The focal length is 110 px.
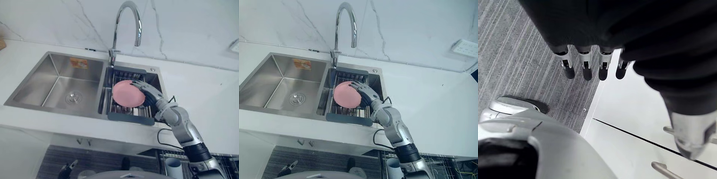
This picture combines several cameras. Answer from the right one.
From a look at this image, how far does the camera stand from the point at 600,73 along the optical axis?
0.559ft

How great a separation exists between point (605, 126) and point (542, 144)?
0.375 metres

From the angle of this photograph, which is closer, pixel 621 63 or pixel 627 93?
pixel 621 63

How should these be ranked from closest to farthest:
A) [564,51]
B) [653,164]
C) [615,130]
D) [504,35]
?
1. [564,51]
2. [653,164]
3. [615,130]
4. [504,35]

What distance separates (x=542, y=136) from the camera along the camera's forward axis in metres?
0.075

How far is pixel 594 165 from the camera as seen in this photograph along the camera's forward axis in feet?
0.219

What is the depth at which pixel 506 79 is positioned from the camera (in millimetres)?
526

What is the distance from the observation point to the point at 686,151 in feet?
0.384

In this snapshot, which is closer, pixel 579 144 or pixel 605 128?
pixel 579 144

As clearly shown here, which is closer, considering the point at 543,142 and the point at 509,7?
the point at 543,142

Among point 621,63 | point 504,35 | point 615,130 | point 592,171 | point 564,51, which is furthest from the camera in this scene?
point 504,35

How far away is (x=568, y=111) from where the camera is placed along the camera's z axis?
24.86 inches

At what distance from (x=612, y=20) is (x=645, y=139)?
0.262 metres

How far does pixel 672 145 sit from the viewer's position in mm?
197

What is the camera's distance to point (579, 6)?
54 millimetres

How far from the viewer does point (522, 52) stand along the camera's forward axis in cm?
54.8

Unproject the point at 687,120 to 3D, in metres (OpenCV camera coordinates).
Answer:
(0.062, 0.021, 0.081)

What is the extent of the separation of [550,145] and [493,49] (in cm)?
67.3

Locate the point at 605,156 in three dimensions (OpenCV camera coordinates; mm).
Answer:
(14, 204, 353)

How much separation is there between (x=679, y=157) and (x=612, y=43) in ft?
0.691

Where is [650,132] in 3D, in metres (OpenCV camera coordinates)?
(0.108, 0.090, 0.247)

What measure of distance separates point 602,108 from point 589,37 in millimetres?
450

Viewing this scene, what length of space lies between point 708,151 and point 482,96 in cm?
76.1
